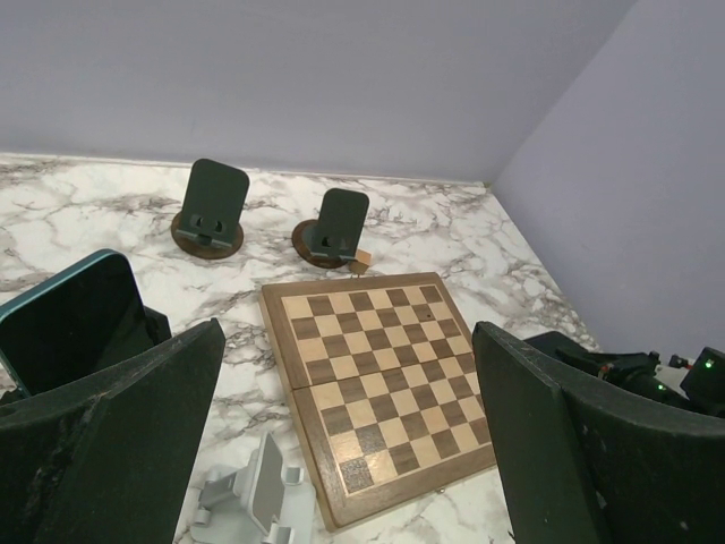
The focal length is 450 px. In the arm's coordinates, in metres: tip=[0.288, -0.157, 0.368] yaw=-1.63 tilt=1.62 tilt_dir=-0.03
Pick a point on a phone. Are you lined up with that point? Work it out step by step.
Phone: at (79, 323)
Spot straight below the gripper: below the picture
Error right in the picture ≈ -0.104 m
Error up in the picture ≈ 0.045 m
Picture right, in the arm's axes = (cos(yaw), sin(yaw)) = (cos(-1.63), sin(-1.63)) = (-0.059, -0.998)
Picture up, in the arm's axes = (-sin(yaw), cos(yaw)) = (0.998, -0.059)
Move = error right × picture right + error up × picture up = -0.104 × (-0.059, -0.998) + 0.045 × (0.998, -0.059) = (0.051, 0.101) m
New position = tip + move = (0.288, -0.157) + (0.051, 0.101) = (0.339, -0.056) m
Length of the move = √(0.051² + 0.101²) = 0.113 m
Lined up (within 0.02 m)? 0.113 ≥ 0.02, so no
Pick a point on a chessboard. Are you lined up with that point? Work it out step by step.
Chessboard: at (376, 365)
Spot straight below the gripper: below the picture
Error right in the picture ≈ 0.159 m
Error up in the picture ≈ 0.208 m
Picture right, in the arm's axes = (cos(yaw), sin(yaw)) = (cos(-1.63), sin(-1.63)) = (-0.059, -0.998)
Picture up, in the arm's axes = (-sin(yaw), cos(yaw)) = (0.998, -0.059)
Move = error right × picture right + error up × picture up = 0.159 × (-0.059, -0.998) + 0.208 × (0.998, -0.059) = (0.198, -0.171) m
New position = tip + move = (0.288, -0.157) + (0.198, -0.171) = (0.486, -0.328) m
Length of the move = √(0.198² + (-0.171)²) = 0.262 m
Lined up (within 0.02 m)? 0.262 ≥ 0.02, so no
